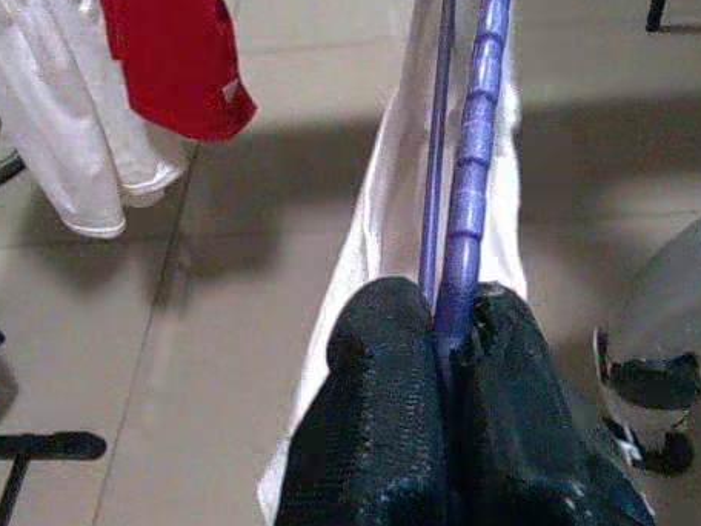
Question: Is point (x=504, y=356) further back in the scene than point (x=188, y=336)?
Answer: no

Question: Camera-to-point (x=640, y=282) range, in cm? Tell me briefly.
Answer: In this image, the depth of point (x=640, y=282) is roughly 51.4 cm.

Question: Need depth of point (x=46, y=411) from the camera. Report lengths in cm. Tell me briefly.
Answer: Point (x=46, y=411) appears at a camera distance of 101.8 cm.

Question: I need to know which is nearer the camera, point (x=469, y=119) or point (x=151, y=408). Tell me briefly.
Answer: Of point (x=469, y=119) and point (x=151, y=408), the shallower in depth is point (x=469, y=119).

